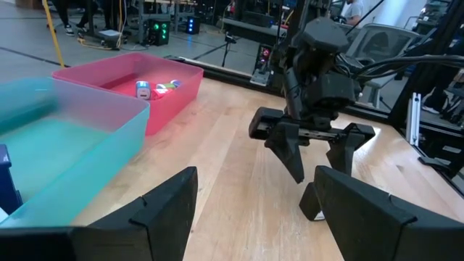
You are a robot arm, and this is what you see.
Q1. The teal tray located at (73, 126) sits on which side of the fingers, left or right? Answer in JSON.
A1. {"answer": "left"}

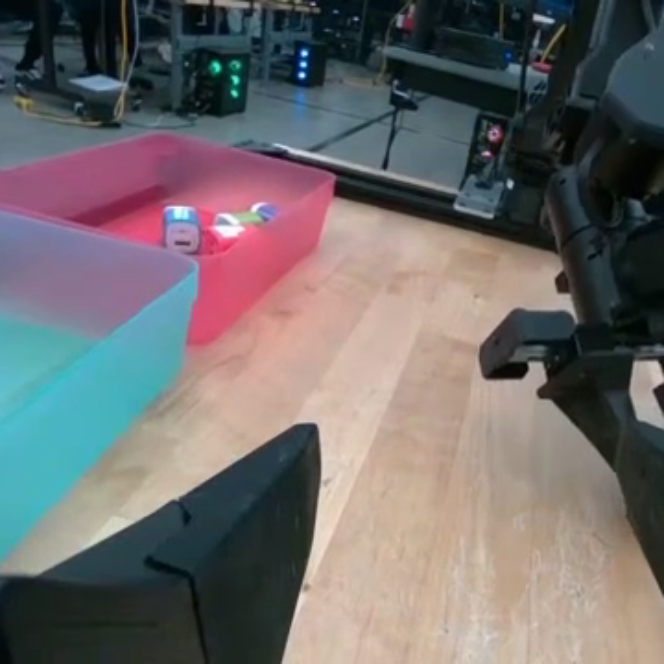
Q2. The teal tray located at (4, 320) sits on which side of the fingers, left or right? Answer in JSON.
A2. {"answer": "left"}

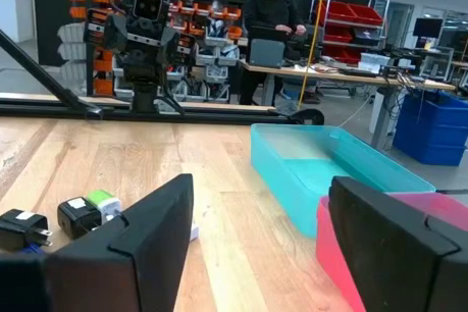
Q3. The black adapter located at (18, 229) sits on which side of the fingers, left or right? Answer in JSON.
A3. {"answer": "left"}

